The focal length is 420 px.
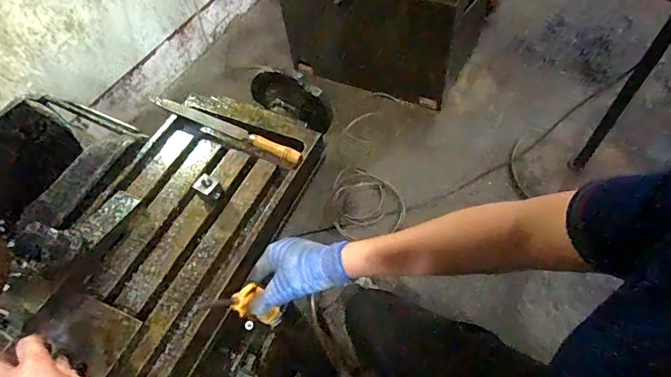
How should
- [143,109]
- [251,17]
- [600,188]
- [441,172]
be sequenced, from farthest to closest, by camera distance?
[251,17] → [143,109] → [441,172] → [600,188]

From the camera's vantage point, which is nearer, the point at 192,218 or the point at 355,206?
the point at 192,218

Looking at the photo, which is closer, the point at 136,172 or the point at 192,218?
the point at 192,218

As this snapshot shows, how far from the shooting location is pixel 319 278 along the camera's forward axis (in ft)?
1.519

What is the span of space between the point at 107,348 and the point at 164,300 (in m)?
0.073

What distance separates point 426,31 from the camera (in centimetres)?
177.4

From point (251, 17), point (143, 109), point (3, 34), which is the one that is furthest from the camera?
point (251, 17)

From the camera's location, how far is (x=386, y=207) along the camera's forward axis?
155.0cm

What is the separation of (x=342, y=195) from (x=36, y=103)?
1022 millimetres

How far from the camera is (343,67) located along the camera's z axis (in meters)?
1.988

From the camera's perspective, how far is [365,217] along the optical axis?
1530mm

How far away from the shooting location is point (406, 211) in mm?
1548

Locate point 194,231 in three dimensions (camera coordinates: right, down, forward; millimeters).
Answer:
(-180, 55, 539)

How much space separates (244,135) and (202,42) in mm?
1730

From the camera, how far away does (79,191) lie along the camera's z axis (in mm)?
570

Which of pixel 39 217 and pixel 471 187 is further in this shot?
pixel 471 187

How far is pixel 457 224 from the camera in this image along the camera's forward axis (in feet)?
1.436

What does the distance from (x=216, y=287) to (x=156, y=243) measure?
100mm

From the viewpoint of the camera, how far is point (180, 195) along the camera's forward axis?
57.6cm

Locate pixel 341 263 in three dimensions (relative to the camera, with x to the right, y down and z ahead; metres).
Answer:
(0.007, 0.083, 0.462)

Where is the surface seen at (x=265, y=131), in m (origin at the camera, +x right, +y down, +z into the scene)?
(-0.104, -0.084, 0.626)

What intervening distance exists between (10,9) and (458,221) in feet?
5.292

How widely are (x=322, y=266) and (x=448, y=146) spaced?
146.7 cm
